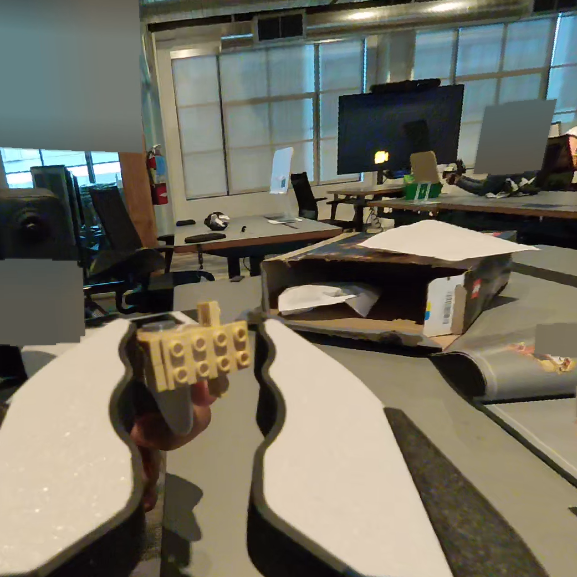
Query: the camera and the spot at <232, 378> less than 300 millimeters apart?
Result: no
Query: Seen from the camera, which is farther off, the open cardboard box located at <386, 292> or the tan studded plate located at <201, 355>?
Result: the open cardboard box
Query: i need the depth for the spot at <480, 563>
Result: about 66 millimeters
Query: Distance of the open cardboard box located at <386, 292> relative to the tan studded plate located at <201, 355>?
Result: about 585 millimeters
Query: Find the depth of the spot at <189, 450>.
Result: about 315 millimeters
Query: Report the point-to-point distance between the spot at <480, 563> and the spot at <65, 390>.
Result: about 80 millimeters
